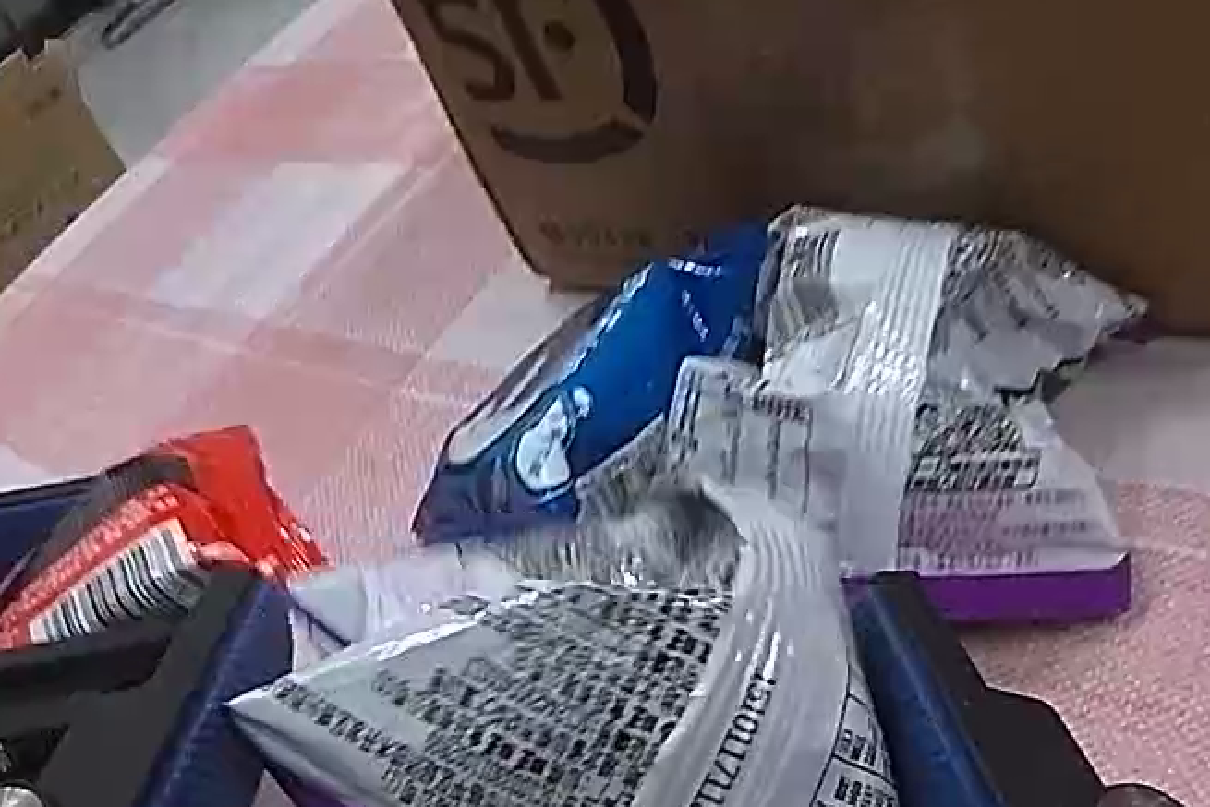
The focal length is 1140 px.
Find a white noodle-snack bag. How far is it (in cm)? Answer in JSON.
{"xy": [887, 416], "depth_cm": 17.9}
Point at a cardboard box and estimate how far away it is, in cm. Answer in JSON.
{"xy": [1135, 48], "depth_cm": 17.7}
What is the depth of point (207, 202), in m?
0.47
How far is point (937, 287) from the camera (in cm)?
19.2
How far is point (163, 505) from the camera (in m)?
0.22
